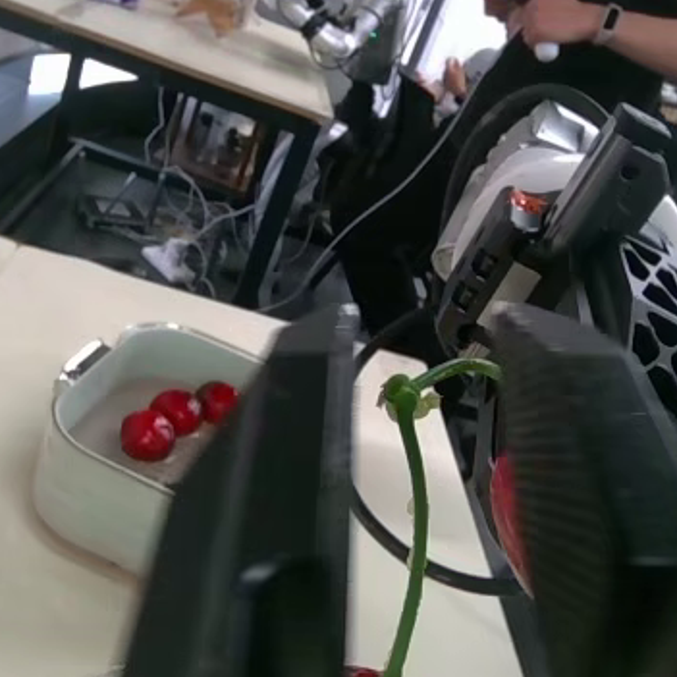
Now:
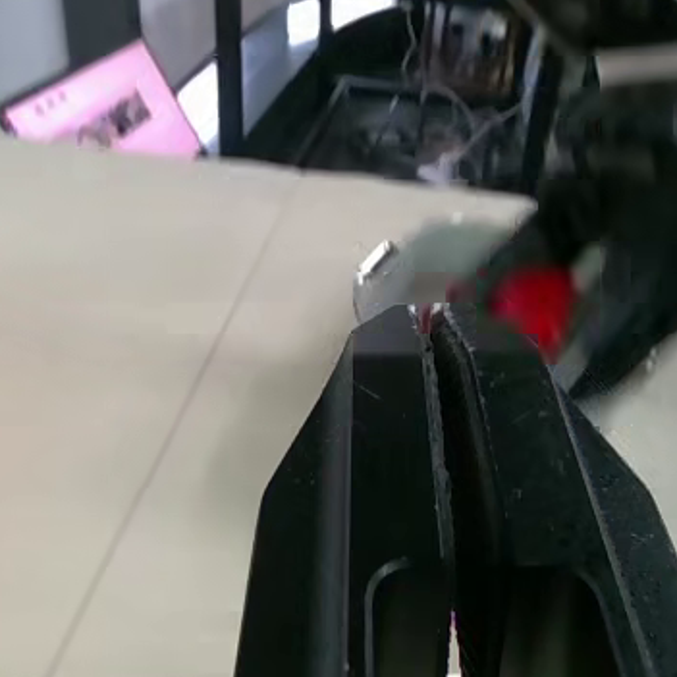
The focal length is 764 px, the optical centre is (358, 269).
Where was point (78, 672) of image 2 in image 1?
out of view
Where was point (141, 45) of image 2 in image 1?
out of view
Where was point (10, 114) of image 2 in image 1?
out of view
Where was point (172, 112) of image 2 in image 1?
out of view
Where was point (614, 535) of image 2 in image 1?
on the gripper
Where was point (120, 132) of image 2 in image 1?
out of view
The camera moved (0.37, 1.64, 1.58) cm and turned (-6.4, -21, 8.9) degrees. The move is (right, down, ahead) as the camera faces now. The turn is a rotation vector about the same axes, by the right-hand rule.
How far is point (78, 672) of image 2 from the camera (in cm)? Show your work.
In image 1: out of view, so can't triangulate
Depth ~ 30.3 cm
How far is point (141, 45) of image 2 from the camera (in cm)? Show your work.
In image 1: out of view, so can't triangulate
Depth ~ 111.5 cm
